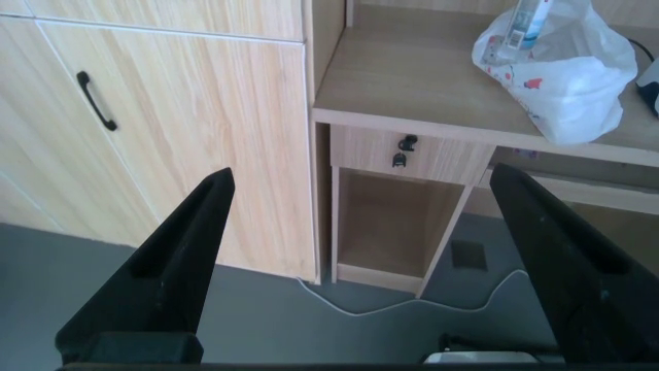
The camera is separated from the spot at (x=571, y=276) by 8.6cm.
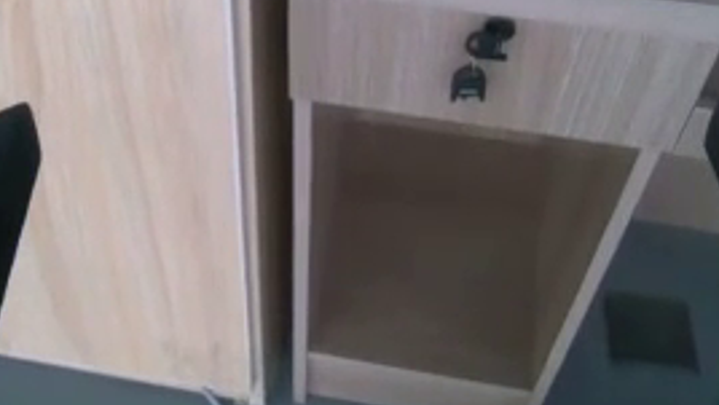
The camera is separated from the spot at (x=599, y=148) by 83.8cm.
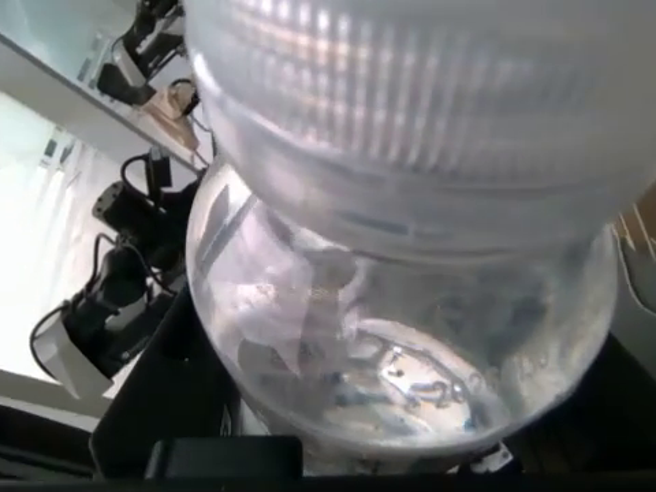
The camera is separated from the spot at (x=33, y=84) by 259.2cm.
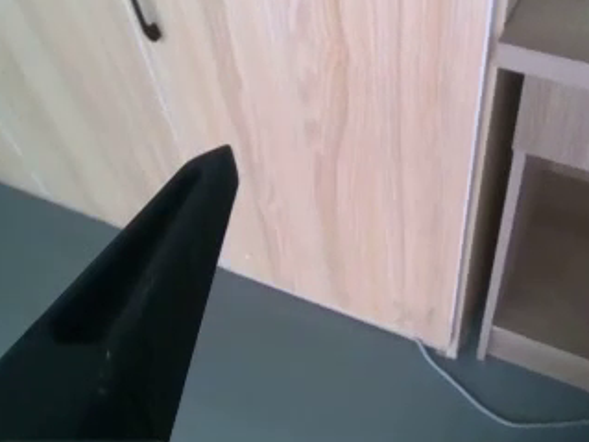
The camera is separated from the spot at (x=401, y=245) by 84.4cm.
